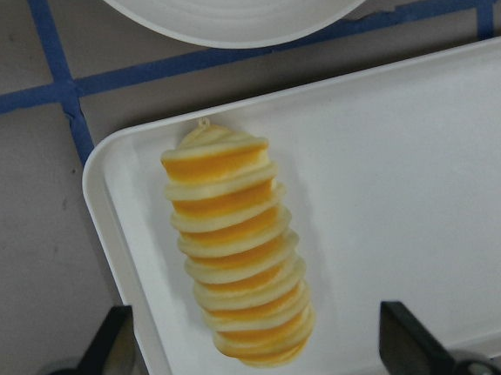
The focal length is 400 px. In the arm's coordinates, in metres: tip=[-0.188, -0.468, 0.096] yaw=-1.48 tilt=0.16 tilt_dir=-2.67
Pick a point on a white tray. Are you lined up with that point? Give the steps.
White tray: pixel (385, 150)
Where the gripper would land: (241, 254)
Gap right in the picture ~ 0.092 m
Gap up in the picture ~ 0.044 m
Picture right, in the arm's axes = (cos(yaw), sin(yaw)) = (cos(-1.48), sin(-1.48)) = (0.091, -0.996)
Picture up, in the arm's axes = (-sin(yaw), cos(yaw)) = (0.996, 0.091)
Move = gap right * picture right + gap up * picture up = 0.092 * (0.091, -0.996) + 0.044 * (0.996, 0.091) = (0.052, -0.088) m
New position = tip + move = (-0.188, -0.468) + (0.052, -0.088) = (-0.136, -0.556) m
Length of the move = sqrt(0.052**2 + (-0.088)**2) = 0.102 m
Lined up (within 0.02 m)? 0.102 >= 0.02, so no
